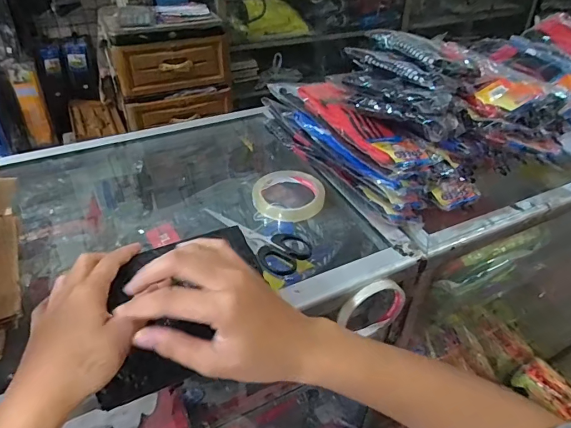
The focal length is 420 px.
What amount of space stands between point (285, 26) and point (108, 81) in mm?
812

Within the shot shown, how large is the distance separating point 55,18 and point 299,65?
1.05 meters

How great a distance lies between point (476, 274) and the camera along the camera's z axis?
0.68 meters

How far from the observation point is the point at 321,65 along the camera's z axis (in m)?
2.00

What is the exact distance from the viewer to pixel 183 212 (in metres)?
0.66

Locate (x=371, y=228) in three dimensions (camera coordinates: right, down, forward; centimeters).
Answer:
(11.1, 1.9, 54.5)

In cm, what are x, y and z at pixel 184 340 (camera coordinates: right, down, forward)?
(-6.7, 8.3, 28.3)

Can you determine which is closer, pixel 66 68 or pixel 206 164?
pixel 66 68

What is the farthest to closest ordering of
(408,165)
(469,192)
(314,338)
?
(469,192) → (408,165) → (314,338)

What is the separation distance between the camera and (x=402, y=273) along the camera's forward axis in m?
0.50

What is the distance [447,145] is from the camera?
1.877 feet

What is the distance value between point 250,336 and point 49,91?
72.59 inches

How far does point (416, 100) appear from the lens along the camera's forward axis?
545 millimetres

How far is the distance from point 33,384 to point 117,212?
1.72m

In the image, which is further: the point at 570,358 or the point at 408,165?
the point at 570,358

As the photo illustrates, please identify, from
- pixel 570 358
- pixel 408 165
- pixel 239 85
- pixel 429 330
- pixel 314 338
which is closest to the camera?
pixel 314 338

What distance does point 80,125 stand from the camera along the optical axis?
1.66 m

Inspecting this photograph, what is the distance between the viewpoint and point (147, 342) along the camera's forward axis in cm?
28.3

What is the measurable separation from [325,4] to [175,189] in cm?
113.7

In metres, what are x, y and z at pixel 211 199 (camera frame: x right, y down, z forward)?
(-0.117, -0.024, 0.669)

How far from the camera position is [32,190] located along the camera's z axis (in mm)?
1803

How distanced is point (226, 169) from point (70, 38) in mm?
953

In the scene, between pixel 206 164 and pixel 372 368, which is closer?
pixel 372 368
